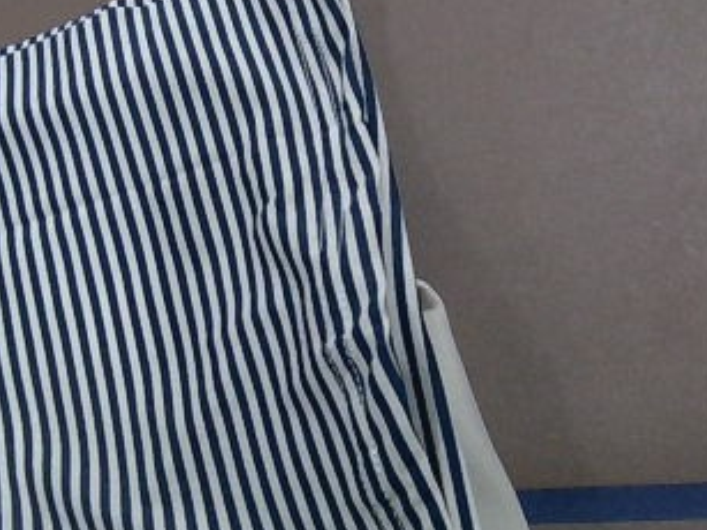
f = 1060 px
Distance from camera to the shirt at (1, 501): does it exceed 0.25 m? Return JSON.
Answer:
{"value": true}
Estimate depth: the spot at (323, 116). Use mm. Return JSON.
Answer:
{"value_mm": 341}
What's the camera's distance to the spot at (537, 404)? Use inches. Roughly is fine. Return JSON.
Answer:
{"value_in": 12}
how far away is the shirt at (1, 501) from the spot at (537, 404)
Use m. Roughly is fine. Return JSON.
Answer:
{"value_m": 0.16}
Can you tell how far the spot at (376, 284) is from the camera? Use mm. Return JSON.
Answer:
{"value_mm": 311}
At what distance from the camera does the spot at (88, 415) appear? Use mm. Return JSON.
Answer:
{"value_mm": 323}
